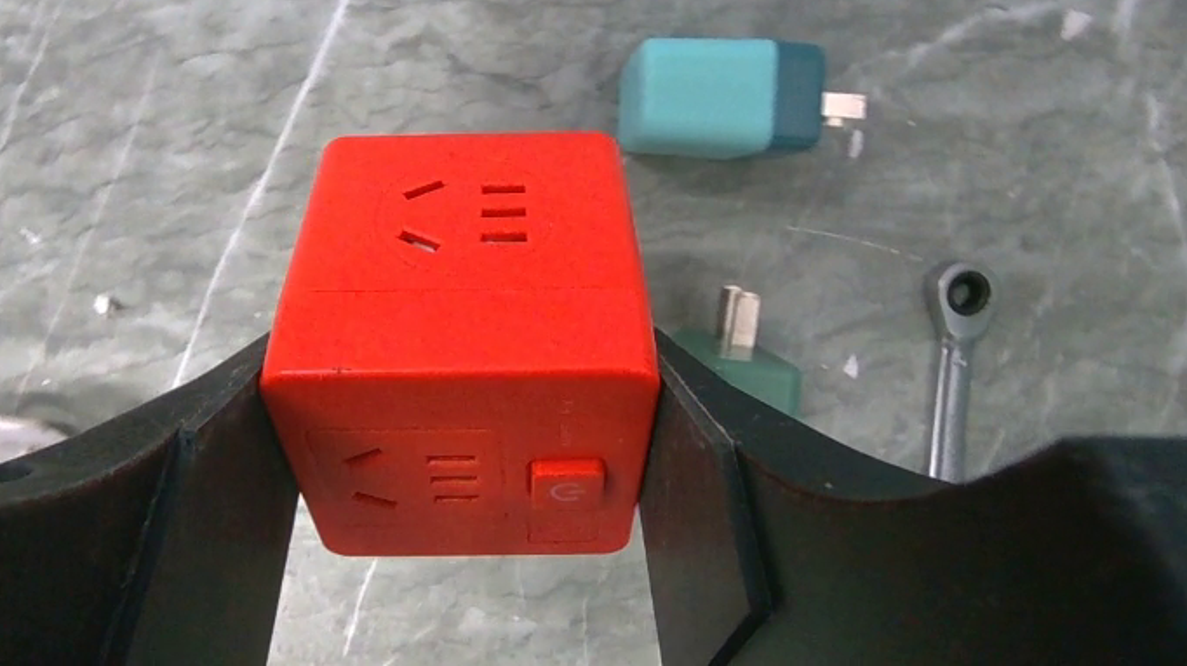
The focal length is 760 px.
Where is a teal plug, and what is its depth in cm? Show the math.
Pixel: (723, 99)
Opposite edges: (742, 39), (742, 157)
Span in the image = 157 − 39 = 118 px
Real span ≈ 2.8 cm
Depth = focal length × real span / span in the image = 760 × 2.8 / 118 = 18.0 cm
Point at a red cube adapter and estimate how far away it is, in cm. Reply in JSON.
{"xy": [462, 378], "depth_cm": 10.7}
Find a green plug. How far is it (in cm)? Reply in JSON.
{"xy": [775, 379], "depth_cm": 18.6}
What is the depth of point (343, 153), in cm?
14.3
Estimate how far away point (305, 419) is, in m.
0.114
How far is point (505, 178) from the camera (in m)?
0.136
